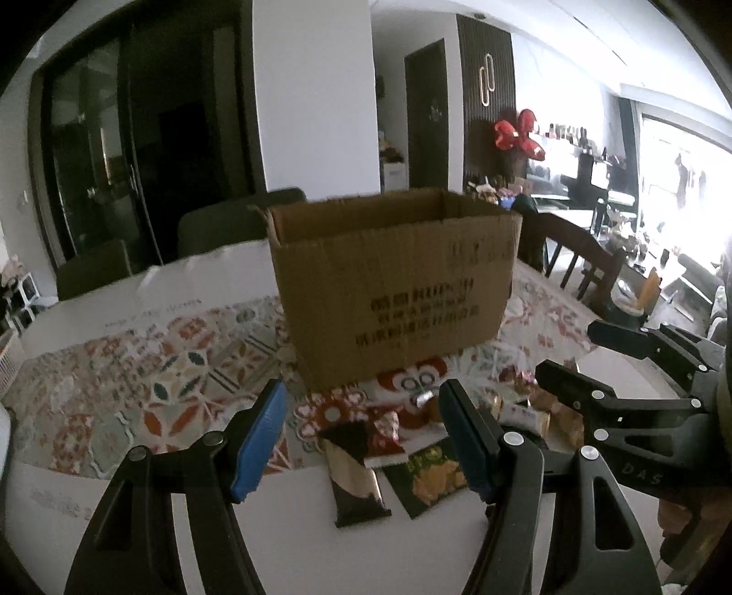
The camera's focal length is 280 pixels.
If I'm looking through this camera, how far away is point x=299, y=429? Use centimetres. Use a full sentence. The distance from the camera to point x=299, y=429 is 23.6 centimetres.
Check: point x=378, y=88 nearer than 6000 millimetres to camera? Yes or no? Yes.
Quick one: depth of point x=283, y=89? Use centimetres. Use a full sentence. Point x=283, y=89 is at a depth of 99.3 centimetres.
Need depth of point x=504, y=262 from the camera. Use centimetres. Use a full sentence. Measured from the camera, point x=504, y=262 is 24.8 centimetres away.
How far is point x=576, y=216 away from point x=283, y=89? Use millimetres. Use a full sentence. Between point x=576, y=216 and point x=283, y=89, the distance is 3227 millimetres.
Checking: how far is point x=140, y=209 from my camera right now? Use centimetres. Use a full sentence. Seen from the camera, point x=140, y=209 lies at a depth of 113.4 centimetres.
